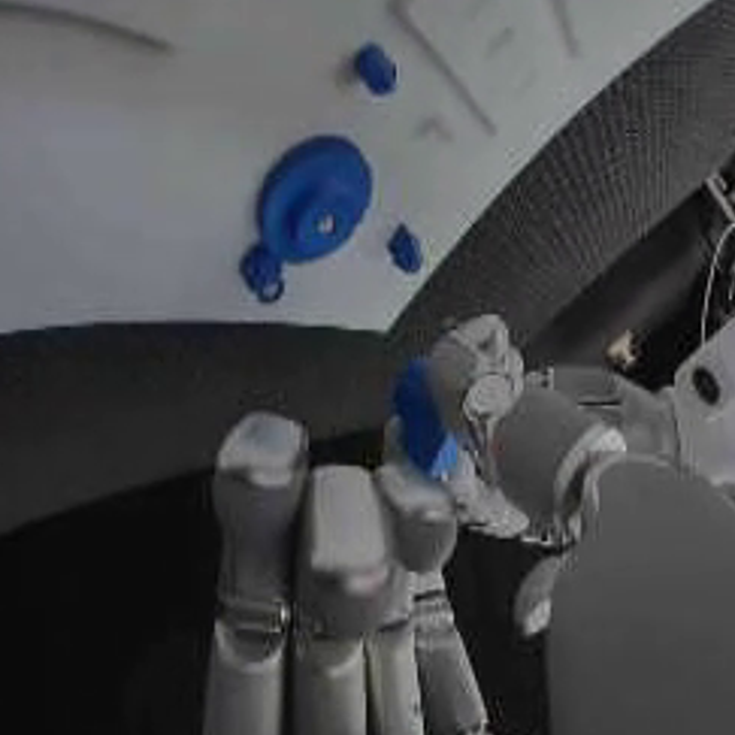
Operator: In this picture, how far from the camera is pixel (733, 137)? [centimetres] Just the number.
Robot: 38.4
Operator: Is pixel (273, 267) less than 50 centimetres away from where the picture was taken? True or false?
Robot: true
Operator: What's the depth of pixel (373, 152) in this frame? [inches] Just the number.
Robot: 8.5
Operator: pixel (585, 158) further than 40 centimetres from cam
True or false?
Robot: false
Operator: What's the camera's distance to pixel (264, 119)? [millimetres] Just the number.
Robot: 172
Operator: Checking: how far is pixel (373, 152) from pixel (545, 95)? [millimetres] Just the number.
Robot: 116
